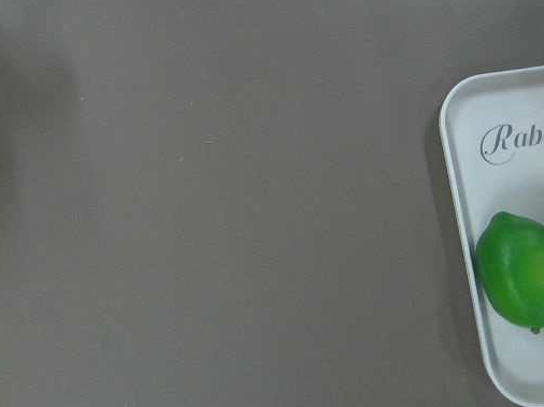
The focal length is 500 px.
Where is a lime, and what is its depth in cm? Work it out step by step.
Position in the image: (520, 262)
Edge pixels: (502, 316), (540, 225)
Size in pixels = sqrt((540 - 502)^2 + (316 - 225)^2) = 99 px
Actual size: about 6.1 cm
Depth = focal length * actual size / size in pixels = 500 * 6.1 / 99 = 30.8 cm
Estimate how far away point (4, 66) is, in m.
0.339
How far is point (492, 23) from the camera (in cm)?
37.1
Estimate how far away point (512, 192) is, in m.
0.350
